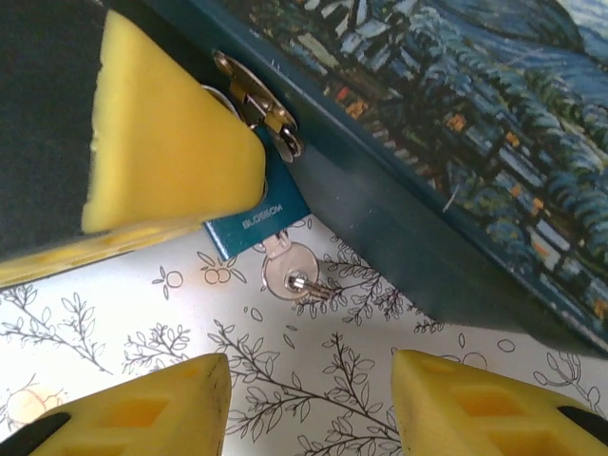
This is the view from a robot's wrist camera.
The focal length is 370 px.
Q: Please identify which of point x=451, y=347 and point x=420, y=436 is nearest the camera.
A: Point x=420, y=436
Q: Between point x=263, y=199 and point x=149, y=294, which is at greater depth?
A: Point x=149, y=294
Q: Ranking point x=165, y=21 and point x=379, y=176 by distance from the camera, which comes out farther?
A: Point x=165, y=21
